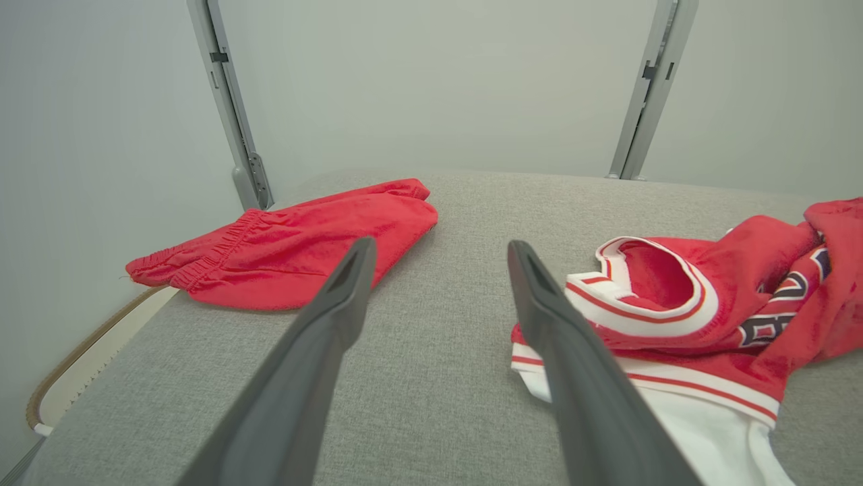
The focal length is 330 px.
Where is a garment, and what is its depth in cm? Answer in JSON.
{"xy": [259, 264], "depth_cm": 28.5}
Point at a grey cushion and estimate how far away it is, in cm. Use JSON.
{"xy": [439, 422], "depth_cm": 19.6}
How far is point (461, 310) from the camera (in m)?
0.258
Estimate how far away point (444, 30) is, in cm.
71.1
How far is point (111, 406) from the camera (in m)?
0.206
